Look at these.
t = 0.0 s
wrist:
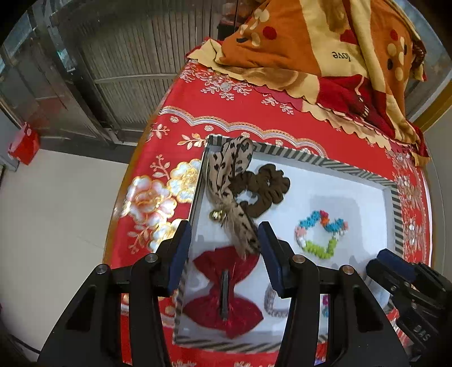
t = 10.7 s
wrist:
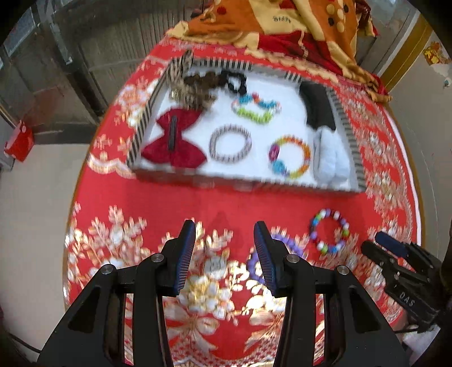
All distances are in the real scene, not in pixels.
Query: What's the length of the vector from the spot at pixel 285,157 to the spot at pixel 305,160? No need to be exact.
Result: 0.03m
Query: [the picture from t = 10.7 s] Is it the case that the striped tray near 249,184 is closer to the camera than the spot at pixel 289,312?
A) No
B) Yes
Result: A) No
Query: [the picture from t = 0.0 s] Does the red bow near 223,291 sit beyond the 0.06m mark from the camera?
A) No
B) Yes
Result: B) Yes
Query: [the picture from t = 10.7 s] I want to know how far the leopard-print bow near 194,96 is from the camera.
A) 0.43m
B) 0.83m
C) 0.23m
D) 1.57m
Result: C) 0.23m
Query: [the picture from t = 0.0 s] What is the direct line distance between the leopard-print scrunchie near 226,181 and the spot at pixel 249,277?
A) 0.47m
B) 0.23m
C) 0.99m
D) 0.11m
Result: D) 0.11m
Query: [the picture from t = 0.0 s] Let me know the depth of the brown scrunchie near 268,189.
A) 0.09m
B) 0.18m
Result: B) 0.18m
